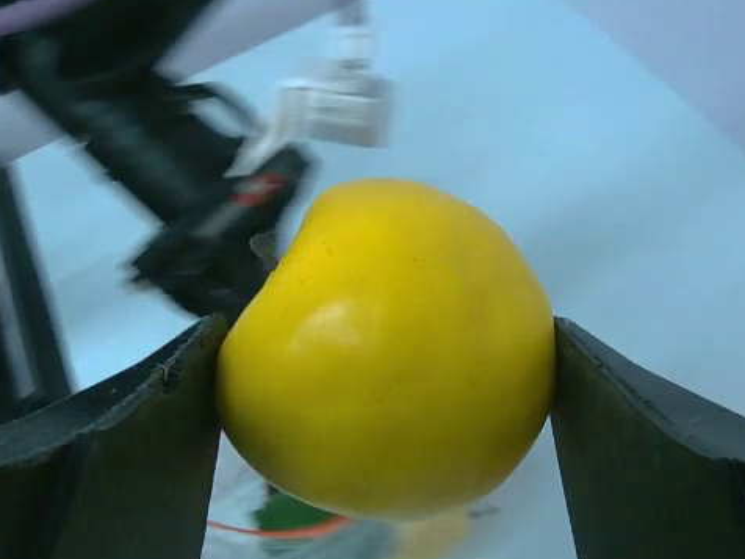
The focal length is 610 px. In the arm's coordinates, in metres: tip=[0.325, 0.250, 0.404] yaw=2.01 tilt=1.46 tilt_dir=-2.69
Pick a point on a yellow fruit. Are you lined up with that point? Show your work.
Yellow fruit: at (385, 370)
Where the gripper would land, going straight down: (390, 330)
Error right in the image ~ 0.001 m
Error up in the image ~ -0.023 m
Image right, in the arm's axes = (cos(yaw), sin(yaw)) = (cos(2.01), sin(2.01)) = (-0.425, 0.905)
Image up, in the arm's axes = (-sin(yaw), cos(yaw)) = (-0.905, -0.425)
Move = error right * image right + error up * image up = 0.001 * (-0.425, 0.905) + (-0.023) * (-0.905, -0.425) = (0.020, 0.011) m
New position = tip + move = (0.325, 0.250) + (0.020, 0.011) = (0.345, 0.261) m
Length of the move = sqrt(0.020**2 + 0.011**2) = 0.023 m
Lined up (within 0.02 m)? 0.023 >= 0.02, so no
